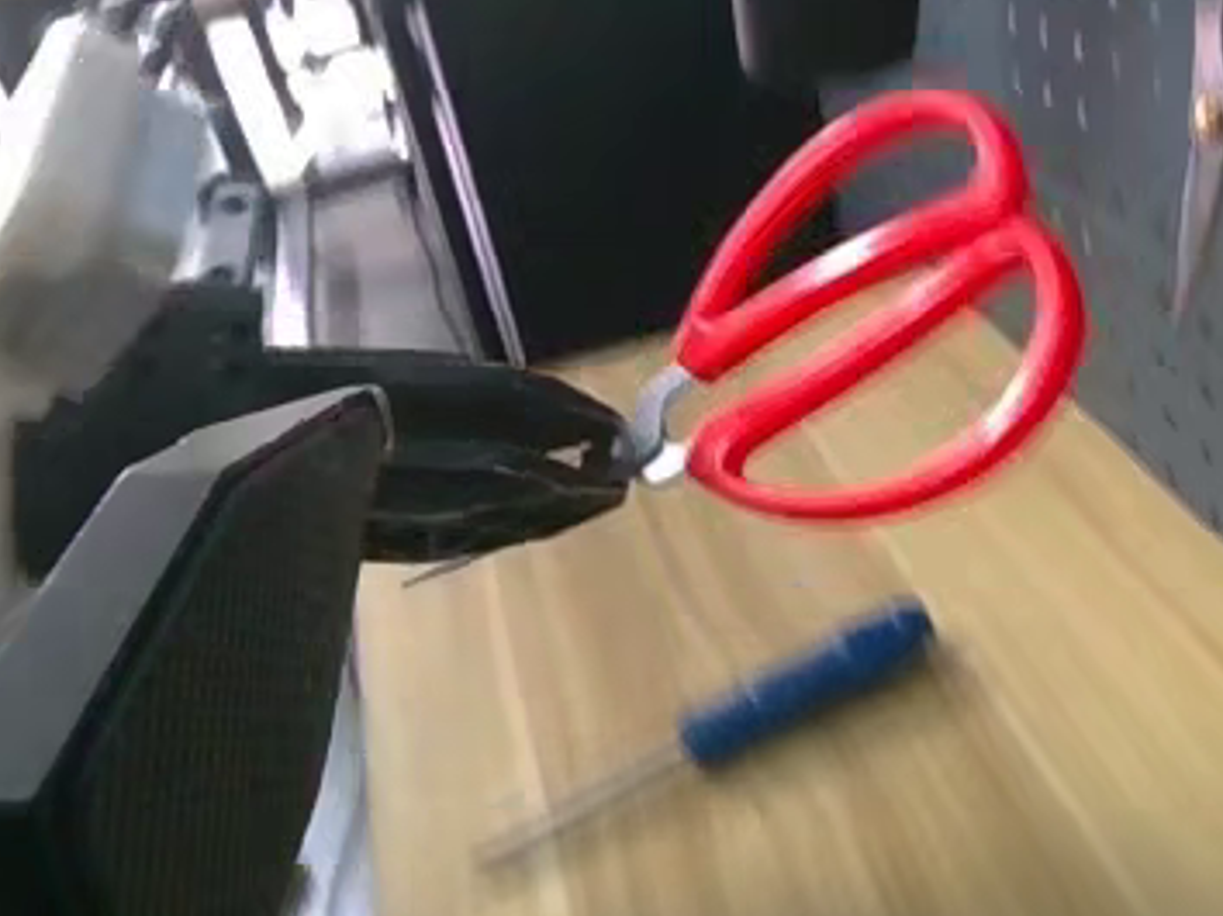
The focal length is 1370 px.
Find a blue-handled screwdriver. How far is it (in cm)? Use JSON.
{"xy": [889, 641], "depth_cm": 42.4}
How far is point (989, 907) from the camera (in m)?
0.352
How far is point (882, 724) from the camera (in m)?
0.417
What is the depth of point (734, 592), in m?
0.491
